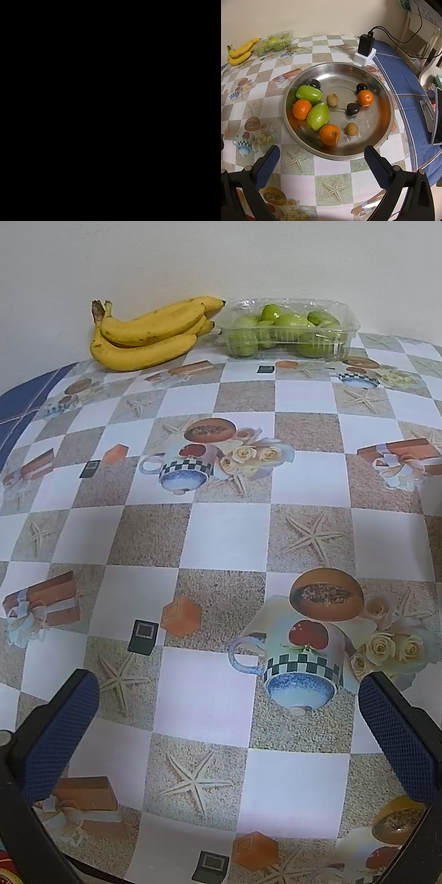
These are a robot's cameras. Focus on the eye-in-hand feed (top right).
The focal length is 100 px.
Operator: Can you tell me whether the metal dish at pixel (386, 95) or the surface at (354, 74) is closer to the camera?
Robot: The metal dish at pixel (386, 95)
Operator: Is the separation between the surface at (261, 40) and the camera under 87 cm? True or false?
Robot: True
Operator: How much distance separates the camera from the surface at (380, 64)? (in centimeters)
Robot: 32.5 cm
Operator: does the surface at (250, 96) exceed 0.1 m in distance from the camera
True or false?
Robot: True
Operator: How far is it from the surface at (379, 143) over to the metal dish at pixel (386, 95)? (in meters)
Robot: 0.117 m
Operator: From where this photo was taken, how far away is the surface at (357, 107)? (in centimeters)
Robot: 20.8 cm
